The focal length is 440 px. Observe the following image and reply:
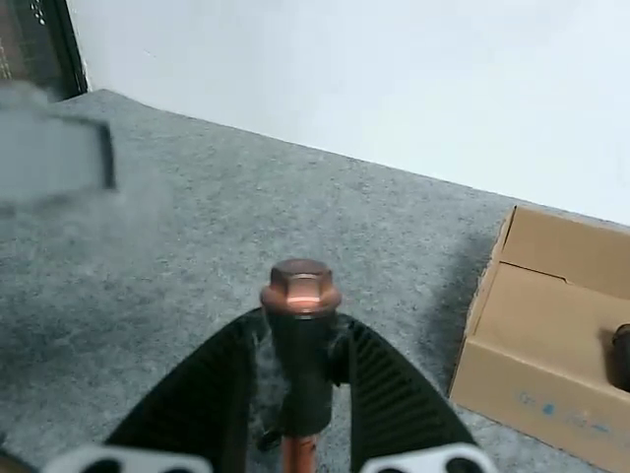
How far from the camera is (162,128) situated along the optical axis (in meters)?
0.578

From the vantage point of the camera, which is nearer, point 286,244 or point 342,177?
point 286,244

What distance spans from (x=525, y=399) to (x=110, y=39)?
66.7cm

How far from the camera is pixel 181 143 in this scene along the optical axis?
0.540 meters

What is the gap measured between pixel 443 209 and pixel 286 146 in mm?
215

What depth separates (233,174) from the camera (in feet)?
1.545

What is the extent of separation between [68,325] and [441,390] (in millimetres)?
232

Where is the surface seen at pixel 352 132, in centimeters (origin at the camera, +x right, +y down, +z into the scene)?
(3.0, -11.7, 49.9)

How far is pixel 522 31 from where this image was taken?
37.4 centimetres

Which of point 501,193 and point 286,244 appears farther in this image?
point 501,193

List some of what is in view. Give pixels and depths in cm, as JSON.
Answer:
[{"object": "upright sleeve", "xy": [300, 378], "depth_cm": 11.2}, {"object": "bolt", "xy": [300, 288], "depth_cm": 10.9}]

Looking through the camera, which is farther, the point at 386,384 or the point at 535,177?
the point at 535,177

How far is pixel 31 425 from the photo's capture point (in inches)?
8.84

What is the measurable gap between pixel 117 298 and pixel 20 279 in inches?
3.11

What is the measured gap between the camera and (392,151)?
486mm

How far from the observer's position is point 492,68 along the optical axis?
0.399 metres

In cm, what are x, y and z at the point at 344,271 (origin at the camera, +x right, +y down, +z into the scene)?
(1.4, 2.6, 33.7)

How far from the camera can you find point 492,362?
0.716 ft
